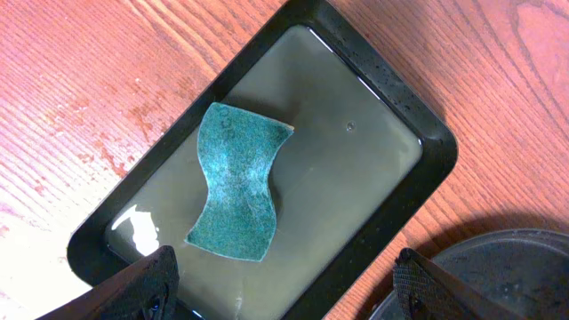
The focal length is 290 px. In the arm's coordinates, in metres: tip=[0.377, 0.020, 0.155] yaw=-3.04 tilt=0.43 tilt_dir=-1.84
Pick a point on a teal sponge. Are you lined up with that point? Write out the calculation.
Teal sponge: pixel (237, 181)
Where the gripper would land: (255, 192)
Error right in the picture ≈ -0.014 m
Error up in the picture ≈ 0.009 m
Picture right, in the arm's axes = (cos(yaw), sin(yaw)) = (cos(-3.04), sin(-3.04)) = (-0.995, -0.101)
Picture up, in the arm's axes = (-sin(yaw), cos(yaw)) = (0.101, -0.995)
Move = error right * picture right + error up * picture up = -0.014 * (-0.995, -0.101) + 0.009 * (0.101, -0.995) = (0.015, -0.008) m
Target = tip + move = (0.377, 0.020) + (0.015, -0.008) = (0.392, 0.012) m
Length of the move = sqrt(0.015^2 + (-0.008)^2) = 0.017 m
Lined up (within 0.02 m)? 0.017 < 0.02, so yes
